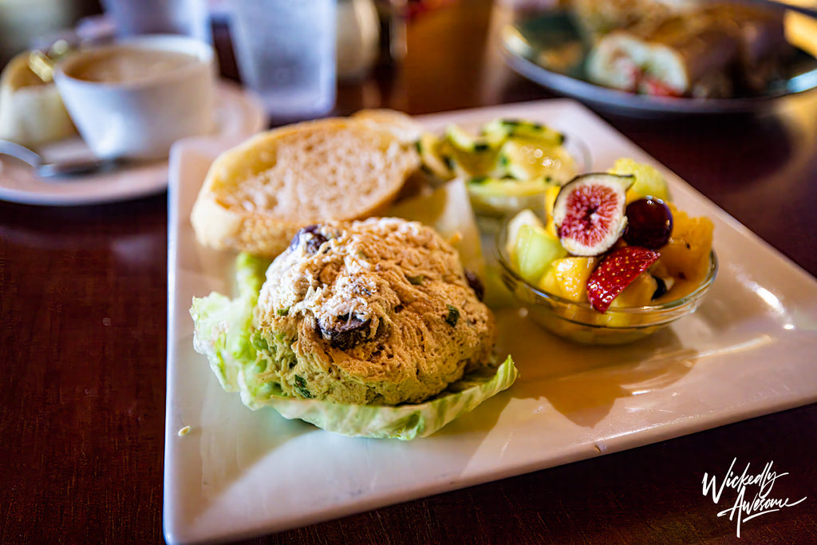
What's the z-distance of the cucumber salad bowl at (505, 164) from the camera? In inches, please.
15.8 in
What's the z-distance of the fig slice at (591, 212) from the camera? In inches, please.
12.7 in
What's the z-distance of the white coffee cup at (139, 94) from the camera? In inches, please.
16.5 in
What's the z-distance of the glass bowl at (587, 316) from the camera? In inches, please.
12.4 in
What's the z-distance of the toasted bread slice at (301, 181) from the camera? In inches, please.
15.2 in
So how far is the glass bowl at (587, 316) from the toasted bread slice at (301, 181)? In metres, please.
0.161 m
